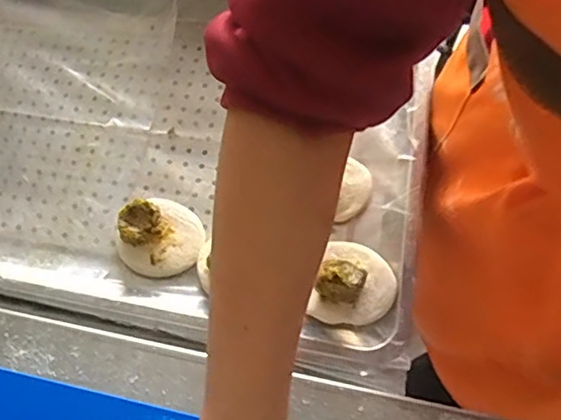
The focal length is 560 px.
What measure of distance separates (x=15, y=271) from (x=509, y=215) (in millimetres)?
427

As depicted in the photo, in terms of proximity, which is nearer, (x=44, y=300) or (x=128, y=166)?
(x=44, y=300)

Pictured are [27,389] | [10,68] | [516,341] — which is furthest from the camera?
[10,68]

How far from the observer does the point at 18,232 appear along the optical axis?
20.91 inches

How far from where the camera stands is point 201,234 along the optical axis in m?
0.538

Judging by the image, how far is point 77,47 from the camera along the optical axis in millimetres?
639

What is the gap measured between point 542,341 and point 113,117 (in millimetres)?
454

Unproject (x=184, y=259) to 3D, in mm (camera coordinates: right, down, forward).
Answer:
(-92, 47, 524)

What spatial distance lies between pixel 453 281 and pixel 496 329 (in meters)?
0.054

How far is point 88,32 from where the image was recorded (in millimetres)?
644

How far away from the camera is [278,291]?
311mm

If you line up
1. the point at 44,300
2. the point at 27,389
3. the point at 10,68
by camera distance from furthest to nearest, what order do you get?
the point at 10,68 > the point at 44,300 > the point at 27,389

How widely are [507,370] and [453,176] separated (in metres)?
0.213

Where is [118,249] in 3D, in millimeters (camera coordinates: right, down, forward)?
(-158, 39, 525)

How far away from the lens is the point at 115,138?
587mm

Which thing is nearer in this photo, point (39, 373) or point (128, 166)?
point (39, 373)

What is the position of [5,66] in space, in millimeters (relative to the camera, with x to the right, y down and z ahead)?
(-323, -172, 616)

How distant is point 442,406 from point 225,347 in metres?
0.225

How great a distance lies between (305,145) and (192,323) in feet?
0.764

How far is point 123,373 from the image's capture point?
44.9 centimetres

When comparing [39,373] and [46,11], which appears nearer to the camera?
[39,373]

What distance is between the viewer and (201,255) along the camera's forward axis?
52.8 centimetres

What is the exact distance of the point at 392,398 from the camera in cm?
46.1
